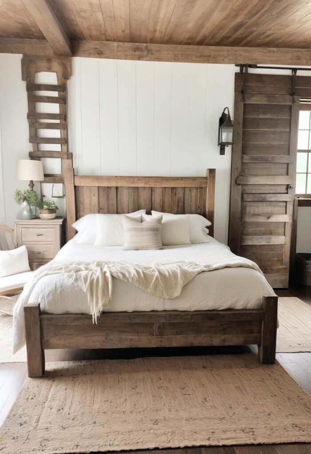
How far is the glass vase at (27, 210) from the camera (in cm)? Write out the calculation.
Edge pixels: (25, 201), (25, 219)
Actual span: about 21.5 cm
Span in pixels = 219 - 201 = 18 px
Focal length: about 350 px
Depth = focal length * actual span / span in pixels = 350 * 21.5 / 18 = 418.1 cm
